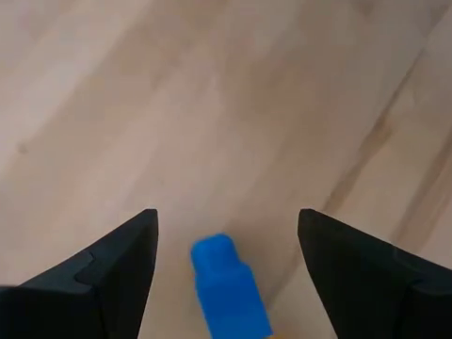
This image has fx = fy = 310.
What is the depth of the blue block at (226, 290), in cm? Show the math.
Physical span ≈ 3.2 cm
Edge pixels: (199, 300), (255, 281)
Apparent span = √((255 - 199)² + (300 - 281)²) = 59 px
Depth = focal length × physical span / apparent span = 310 × 3.2 / 59 = 16.8 cm
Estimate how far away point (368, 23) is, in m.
0.23
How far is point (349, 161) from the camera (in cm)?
21.3
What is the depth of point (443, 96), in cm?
22.6
